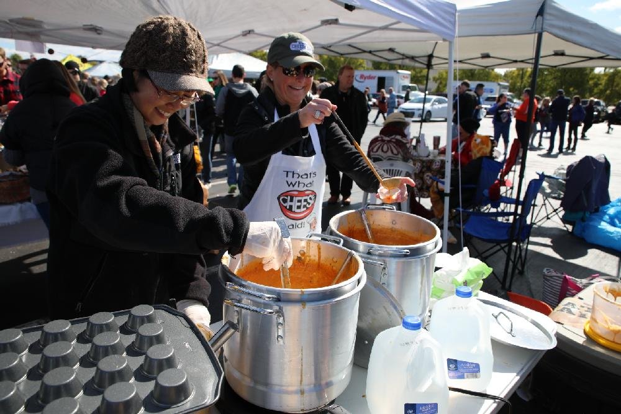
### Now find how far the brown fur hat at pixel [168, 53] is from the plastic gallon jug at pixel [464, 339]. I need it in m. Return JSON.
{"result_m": 1.04}

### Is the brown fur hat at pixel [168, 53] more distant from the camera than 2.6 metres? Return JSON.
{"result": false}

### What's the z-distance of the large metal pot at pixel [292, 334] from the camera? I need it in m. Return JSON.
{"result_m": 1.05}

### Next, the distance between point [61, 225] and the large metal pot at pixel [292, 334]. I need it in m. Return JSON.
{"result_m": 0.74}

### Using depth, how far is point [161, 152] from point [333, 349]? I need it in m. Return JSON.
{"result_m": 0.76}

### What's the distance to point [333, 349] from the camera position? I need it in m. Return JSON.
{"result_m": 1.10}

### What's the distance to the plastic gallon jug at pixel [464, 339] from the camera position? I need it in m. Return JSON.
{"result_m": 1.26}

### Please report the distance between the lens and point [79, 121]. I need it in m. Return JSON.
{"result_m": 1.20}

